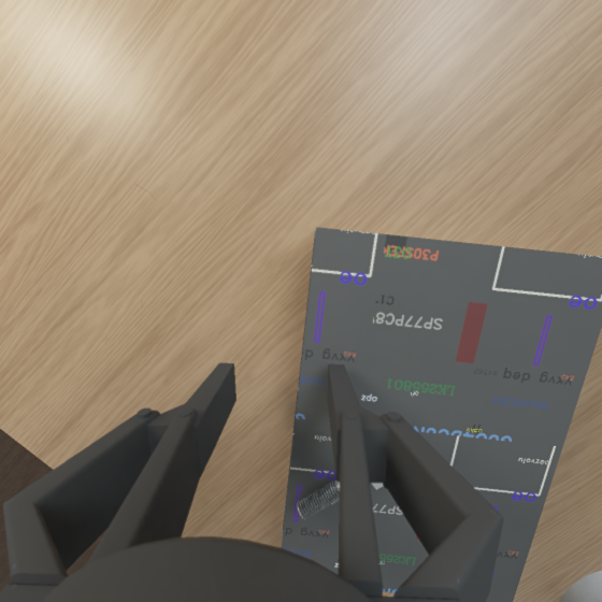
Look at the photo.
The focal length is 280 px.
tool tip to the book = 3.6 in.
up-down alignment to the spot at (147, 41), tool frame = Up: 7.1 in.
wrist frame vert delta from the tool axis to the spot at (195, 518) = Down: 5.2 in.
the spot at (147, 41) left or right of hand = Left.
